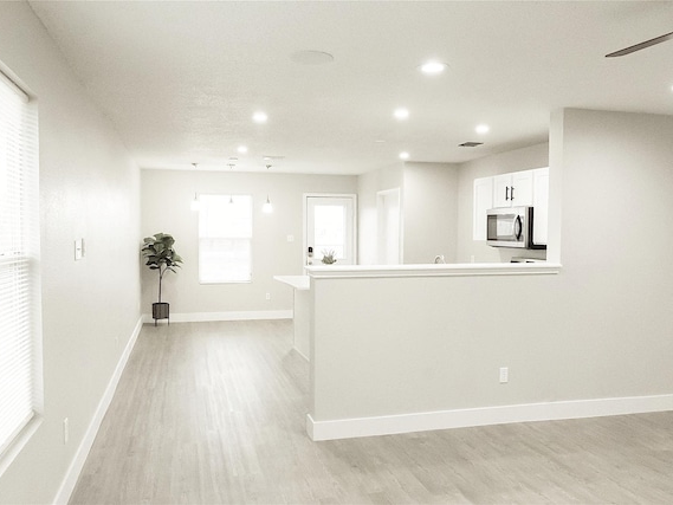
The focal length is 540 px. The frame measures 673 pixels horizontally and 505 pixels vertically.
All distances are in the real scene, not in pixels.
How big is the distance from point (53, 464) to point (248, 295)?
253 inches

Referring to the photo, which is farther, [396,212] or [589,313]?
[396,212]

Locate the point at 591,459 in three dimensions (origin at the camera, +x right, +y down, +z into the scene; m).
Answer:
(1.66, 1.35, 3.58)

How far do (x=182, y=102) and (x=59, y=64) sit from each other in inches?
46.7

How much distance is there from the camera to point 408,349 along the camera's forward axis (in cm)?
403

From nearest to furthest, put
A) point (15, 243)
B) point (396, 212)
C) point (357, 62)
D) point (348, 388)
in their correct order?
1. point (15, 243)
2. point (357, 62)
3. point (348, 388)
4. point (396, 212)

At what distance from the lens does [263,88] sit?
3616mm

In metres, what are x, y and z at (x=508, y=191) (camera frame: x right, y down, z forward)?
(1.86, -0.67, 5.94)

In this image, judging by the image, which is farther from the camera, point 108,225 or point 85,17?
point 108,225

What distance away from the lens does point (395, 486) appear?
10.4ft

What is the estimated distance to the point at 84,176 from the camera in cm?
358

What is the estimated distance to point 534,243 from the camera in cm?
538

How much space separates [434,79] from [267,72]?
106 cm

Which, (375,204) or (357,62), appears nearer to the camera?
(357,62)

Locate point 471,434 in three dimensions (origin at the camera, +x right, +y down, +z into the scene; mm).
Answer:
(985, 1333, 3997)

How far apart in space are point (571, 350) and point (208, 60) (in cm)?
347

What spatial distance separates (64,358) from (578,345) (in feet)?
12.2

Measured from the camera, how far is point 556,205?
434cm

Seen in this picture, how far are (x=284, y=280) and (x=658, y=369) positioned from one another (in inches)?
150

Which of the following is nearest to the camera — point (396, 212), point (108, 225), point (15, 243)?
point (15, 243)

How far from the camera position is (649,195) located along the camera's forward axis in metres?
4.51

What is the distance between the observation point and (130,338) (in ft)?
21.8

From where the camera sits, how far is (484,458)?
3566 millimetres
